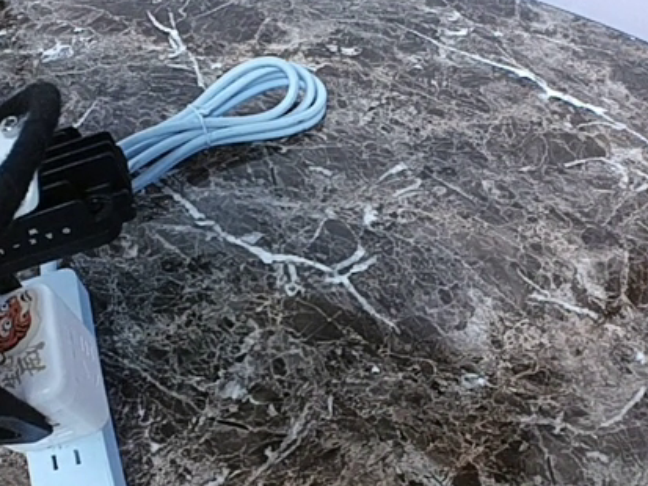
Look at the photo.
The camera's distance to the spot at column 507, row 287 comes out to 317 millimeters.
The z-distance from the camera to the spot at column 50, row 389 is 185 millimeters.
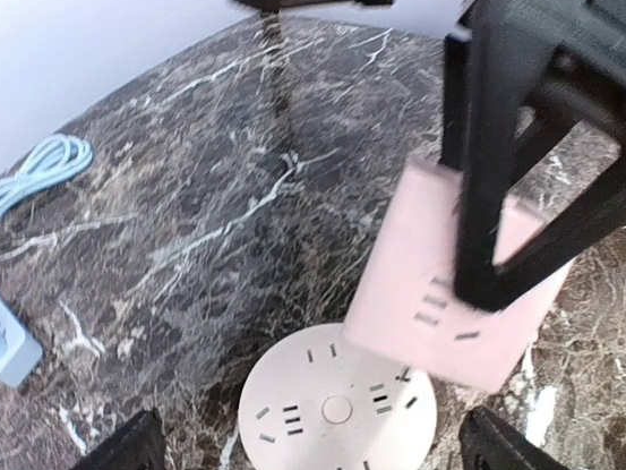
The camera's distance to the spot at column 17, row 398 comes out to 210 millimeters.
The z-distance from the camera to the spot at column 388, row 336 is 117 millimeters.
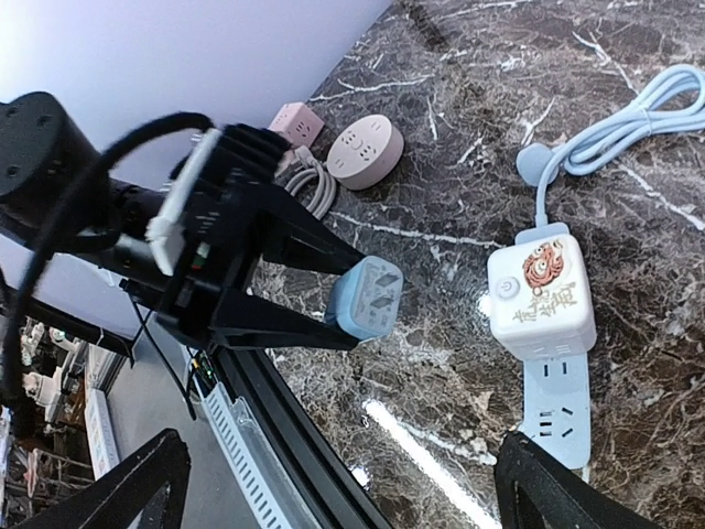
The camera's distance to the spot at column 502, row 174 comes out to 332 millimeters.
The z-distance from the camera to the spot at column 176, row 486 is 84 millimeters.
